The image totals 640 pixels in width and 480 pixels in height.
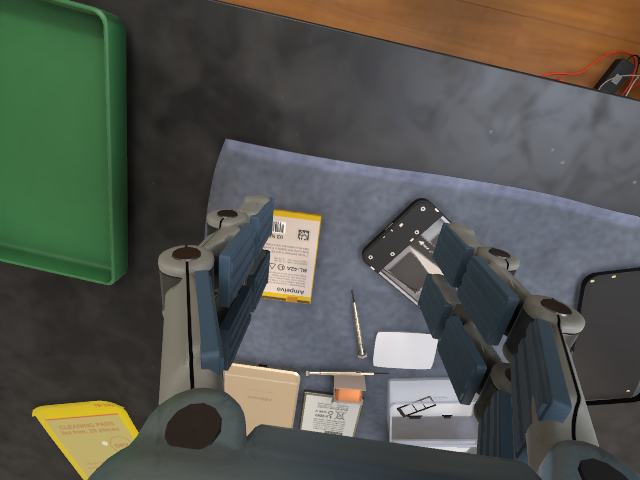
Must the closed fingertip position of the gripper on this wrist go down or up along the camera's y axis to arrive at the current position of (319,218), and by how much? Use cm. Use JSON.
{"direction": "up", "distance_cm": 3.0}

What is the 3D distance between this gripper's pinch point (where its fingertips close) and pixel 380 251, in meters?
0.12

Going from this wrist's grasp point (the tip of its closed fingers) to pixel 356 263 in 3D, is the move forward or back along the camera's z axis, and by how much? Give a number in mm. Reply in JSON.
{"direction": "forward", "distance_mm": 127}

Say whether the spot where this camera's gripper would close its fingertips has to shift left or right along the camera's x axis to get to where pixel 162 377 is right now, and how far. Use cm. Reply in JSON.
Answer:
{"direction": "left", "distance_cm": 4.5}

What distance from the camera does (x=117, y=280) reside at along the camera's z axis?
11.64 inches

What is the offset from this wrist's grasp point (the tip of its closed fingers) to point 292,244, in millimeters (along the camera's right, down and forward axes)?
(-37, -10, 117)

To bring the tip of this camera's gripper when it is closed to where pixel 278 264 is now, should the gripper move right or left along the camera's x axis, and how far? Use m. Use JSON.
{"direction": "left", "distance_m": 0.050}

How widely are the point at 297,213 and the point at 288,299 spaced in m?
0.08

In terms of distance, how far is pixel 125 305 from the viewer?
307mm

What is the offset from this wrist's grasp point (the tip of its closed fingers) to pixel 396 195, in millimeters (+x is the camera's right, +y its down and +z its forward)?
(45, -48, 101)

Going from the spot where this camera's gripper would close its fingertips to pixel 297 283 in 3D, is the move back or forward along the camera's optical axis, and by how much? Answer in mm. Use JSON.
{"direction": "forward", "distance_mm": 132}

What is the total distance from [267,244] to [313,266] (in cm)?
4.3

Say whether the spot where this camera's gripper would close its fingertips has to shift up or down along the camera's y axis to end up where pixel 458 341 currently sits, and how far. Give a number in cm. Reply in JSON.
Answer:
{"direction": "down", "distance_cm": 2.5}

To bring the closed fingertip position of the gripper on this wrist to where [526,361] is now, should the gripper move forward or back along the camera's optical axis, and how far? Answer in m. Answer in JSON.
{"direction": "back", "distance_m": 0.065}

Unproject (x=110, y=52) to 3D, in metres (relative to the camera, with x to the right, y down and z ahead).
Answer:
(-0.132, -0.118, 0.202)

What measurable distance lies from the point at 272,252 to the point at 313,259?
3.5 cm

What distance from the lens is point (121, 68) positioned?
21.5 cm

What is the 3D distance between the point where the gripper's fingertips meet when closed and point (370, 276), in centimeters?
13.6

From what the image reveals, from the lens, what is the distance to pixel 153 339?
32.2 centimetres

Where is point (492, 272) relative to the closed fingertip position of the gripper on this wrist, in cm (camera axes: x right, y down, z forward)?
(4.5, -0.2, -3.8)
